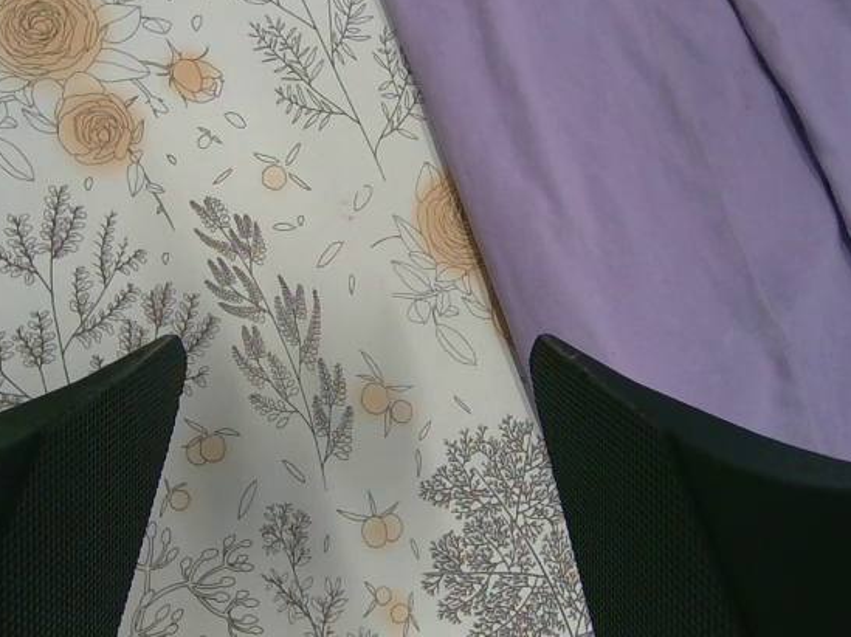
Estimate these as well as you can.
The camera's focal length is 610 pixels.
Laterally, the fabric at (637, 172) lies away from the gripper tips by 11.1 cm to the right.
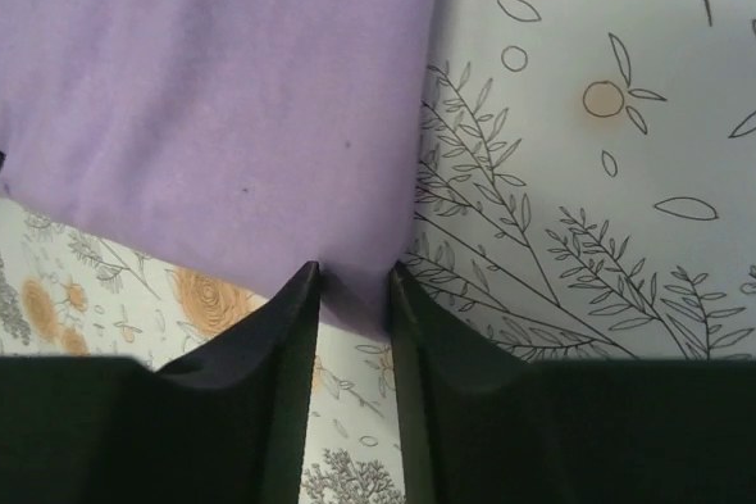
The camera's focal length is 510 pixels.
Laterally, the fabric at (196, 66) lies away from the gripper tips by 5.2 cm to the left.
